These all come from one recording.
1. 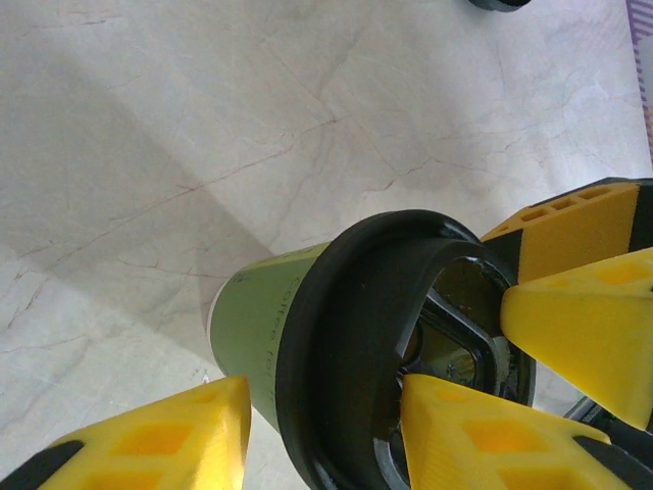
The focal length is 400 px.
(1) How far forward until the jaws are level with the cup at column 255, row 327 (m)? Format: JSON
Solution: {"estimate_m": 0.046}
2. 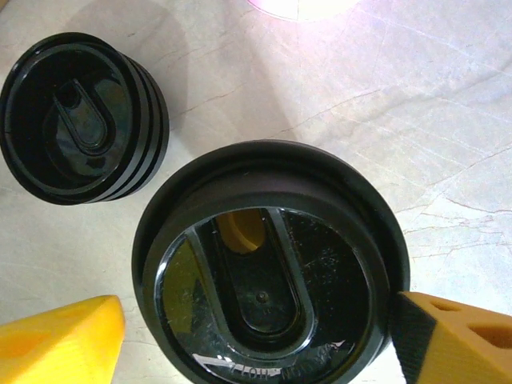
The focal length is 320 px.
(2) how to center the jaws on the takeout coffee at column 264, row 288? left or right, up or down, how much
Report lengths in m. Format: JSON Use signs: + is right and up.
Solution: {"right_m": 0.002, "up_m": 0.006}
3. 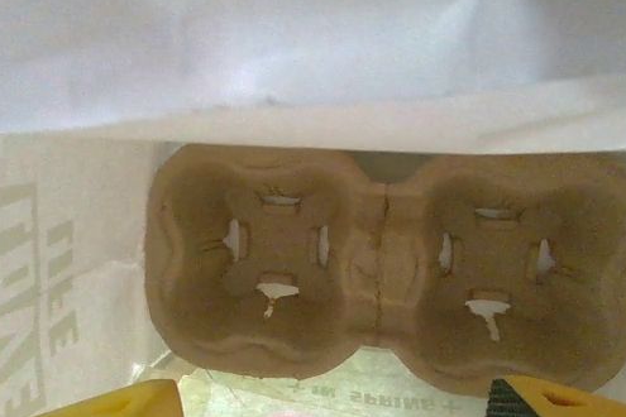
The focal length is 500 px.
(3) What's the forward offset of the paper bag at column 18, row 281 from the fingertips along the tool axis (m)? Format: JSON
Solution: {"estimate_m": 0.055}
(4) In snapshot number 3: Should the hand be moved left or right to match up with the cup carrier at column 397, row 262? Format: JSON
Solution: {"estimate": "right"}
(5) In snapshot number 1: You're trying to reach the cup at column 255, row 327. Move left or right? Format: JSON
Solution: {"estimate": "left"}
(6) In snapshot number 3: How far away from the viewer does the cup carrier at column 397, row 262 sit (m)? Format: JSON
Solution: {"estimate_m": 0.211}
